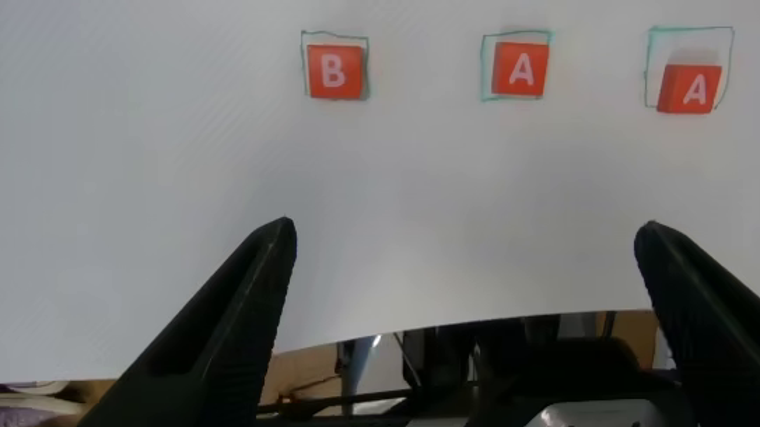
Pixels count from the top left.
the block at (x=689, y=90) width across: 34 mm
